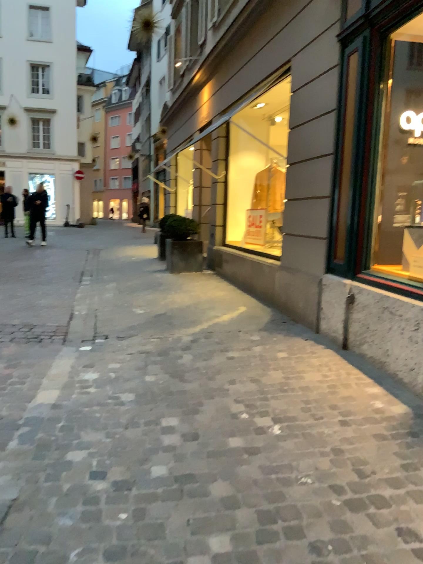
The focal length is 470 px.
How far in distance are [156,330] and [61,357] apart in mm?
1070

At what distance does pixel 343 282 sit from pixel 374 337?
62 centimetres

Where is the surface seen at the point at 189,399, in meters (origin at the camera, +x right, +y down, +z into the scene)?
(-0.14, 0.81, 3.09)

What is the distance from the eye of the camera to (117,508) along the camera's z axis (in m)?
1.95

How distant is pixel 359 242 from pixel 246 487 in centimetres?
268

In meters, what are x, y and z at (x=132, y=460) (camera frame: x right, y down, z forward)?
(-0.39, 0.92, 2.33)

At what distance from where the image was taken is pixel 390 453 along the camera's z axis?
2414 mm

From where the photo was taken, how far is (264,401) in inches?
121

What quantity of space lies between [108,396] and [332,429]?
1.44m

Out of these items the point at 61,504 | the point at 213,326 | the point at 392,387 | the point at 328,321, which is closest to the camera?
the point at 61,504

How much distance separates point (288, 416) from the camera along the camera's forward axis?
9.34 feet

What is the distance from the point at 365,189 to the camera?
412cm

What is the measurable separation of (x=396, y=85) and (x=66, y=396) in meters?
3.55

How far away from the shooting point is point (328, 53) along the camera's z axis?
4680mm

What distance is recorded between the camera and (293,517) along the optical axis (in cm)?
192

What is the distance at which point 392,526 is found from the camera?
74.0 inches

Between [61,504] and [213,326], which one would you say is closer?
[61,504]

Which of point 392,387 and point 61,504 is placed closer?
point 61,504

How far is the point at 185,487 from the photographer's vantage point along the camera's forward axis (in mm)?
2117

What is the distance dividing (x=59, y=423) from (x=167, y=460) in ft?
2.44

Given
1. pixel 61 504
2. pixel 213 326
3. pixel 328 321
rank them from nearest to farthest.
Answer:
pixel 61 504 → pixel 328 321 → pixel 213 326

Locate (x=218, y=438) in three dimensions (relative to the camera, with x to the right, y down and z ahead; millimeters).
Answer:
(41, 892, 2574)
